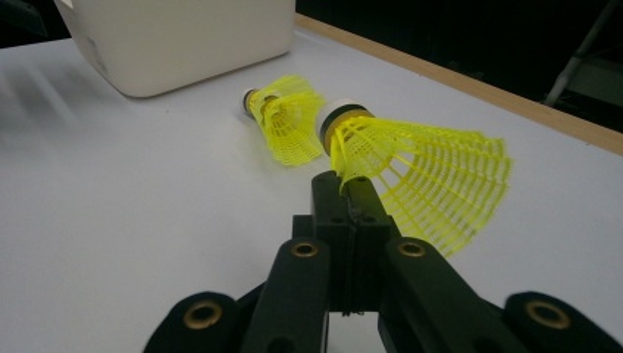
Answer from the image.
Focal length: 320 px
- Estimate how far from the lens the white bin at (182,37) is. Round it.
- 13 inches
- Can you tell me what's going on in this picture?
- A black gripper is at a yellow shuttlecock above a white tabletop, with another yellow shuttlecock and part of a white container behind it.
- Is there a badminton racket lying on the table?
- No, there is no racket in view on the table.
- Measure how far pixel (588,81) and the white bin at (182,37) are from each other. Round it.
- 64 inches
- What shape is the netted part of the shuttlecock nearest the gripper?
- It is shaped like a cone that flares out from the rounded tip.
